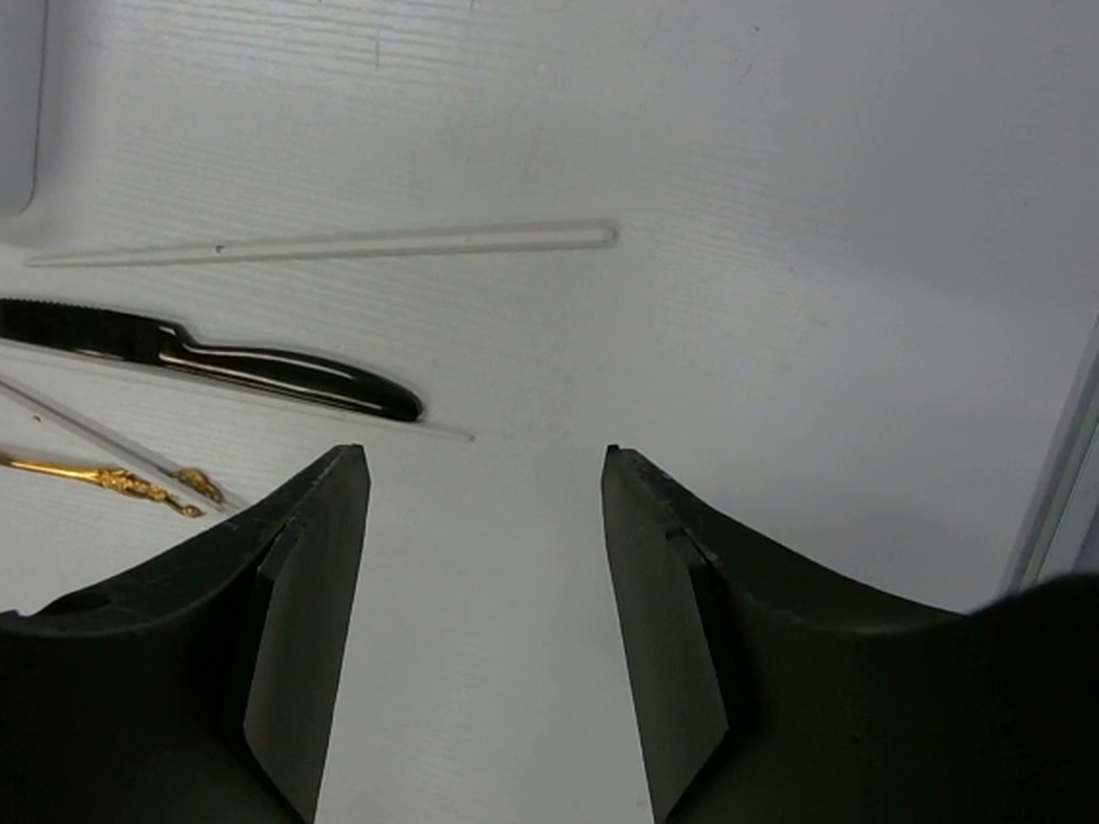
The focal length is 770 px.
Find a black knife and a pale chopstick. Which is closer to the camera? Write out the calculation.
Black knife: pixel (93, 331), depth ≈ 30.4 cm
Pale chopstick: pixel (558, 235), depth ≈ 26.7 cm
Comparison: 26.7 < 30.4
Closer: pale chopstick
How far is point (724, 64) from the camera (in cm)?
25.4
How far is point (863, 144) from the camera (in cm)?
25.2
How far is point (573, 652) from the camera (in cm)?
30.1
